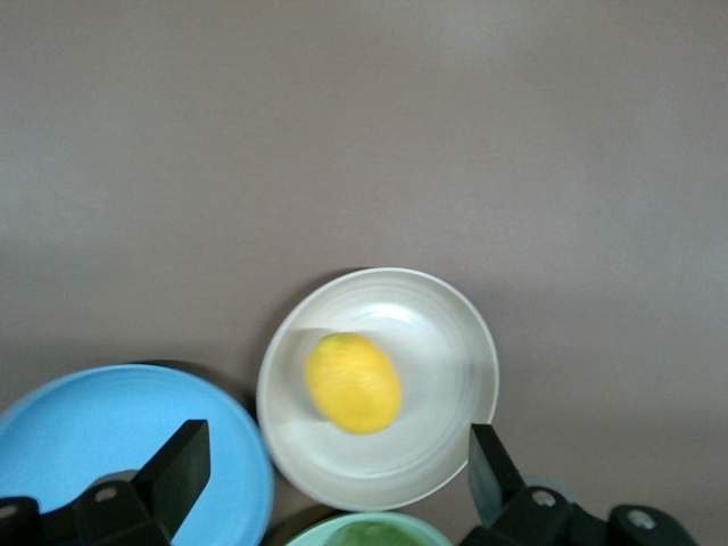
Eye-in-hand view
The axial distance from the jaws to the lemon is 13.9 cm.
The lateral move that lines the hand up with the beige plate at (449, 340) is 7.9 cm to the right.
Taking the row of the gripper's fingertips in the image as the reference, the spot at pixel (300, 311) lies above it.
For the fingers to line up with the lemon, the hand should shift 0.1 cm to the right.
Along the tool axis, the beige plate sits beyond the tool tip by 20.8 cm.
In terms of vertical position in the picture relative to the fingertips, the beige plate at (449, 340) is further up.
